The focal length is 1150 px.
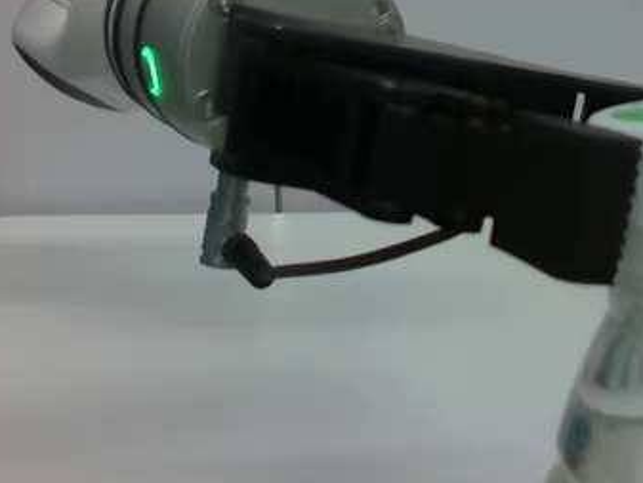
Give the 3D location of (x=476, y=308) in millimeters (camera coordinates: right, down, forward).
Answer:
(86, 38, 643)

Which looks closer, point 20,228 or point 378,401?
point 378,401

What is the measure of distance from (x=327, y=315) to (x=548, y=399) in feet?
0.456

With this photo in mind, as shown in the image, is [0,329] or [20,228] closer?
[0,329]

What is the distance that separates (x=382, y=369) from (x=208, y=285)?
136 millimetres

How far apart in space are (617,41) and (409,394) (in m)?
0.314

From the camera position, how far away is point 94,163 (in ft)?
2.510

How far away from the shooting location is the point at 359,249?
721 mm

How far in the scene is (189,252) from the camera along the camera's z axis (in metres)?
0.715

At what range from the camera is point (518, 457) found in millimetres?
506

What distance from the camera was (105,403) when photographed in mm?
551

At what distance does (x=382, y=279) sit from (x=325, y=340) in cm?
8.5

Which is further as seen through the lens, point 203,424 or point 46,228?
point 46,228

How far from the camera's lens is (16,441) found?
0.522m

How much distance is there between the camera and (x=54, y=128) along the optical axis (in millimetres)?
755

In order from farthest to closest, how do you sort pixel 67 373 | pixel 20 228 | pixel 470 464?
pixel 20 228
pixel 67 373
pixel 470 464

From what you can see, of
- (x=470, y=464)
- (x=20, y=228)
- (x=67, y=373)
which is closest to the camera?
(x=470, y=464)

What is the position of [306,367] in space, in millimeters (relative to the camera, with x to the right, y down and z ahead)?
(-7, 62, 582)

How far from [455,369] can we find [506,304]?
3.27 inches

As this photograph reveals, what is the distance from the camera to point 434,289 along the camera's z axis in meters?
0.667

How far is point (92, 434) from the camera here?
0.527 m

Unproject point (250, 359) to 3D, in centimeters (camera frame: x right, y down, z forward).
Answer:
(-3.5, 5.9, 58.8)

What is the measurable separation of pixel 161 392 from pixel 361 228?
9.21 inches
